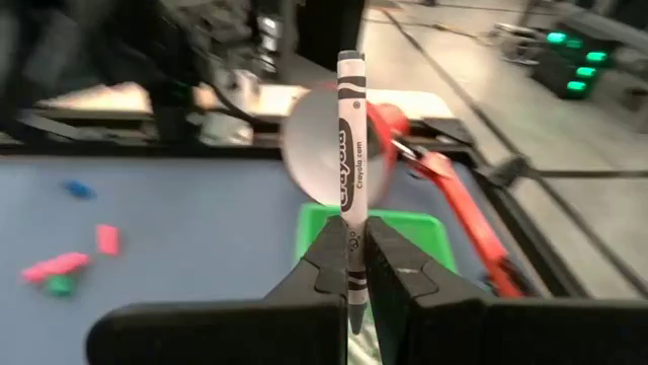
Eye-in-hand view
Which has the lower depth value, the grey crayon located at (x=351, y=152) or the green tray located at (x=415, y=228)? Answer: The nearer to the camera, of the grey crayon located at (x=351, y=152) and the green tray located at (x=415, y=228), is the grey crayon.
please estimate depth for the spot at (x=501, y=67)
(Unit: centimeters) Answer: Judging by eye, the spot at (x=501, y=67) is 292.6 cm from the camera.
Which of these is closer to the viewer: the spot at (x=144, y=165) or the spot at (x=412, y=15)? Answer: In the depth comparison of the spot at (x=144, y=165) and the spot at (x=412, y=15), the closer one is the spot at (x=144, y=165).
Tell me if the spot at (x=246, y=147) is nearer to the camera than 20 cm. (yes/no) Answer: No
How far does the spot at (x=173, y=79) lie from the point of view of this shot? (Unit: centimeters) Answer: The camera's distance to the spot at (x=173, y=79) comes out to 32.7 cm.
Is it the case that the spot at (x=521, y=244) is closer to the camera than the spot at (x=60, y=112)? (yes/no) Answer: Yes
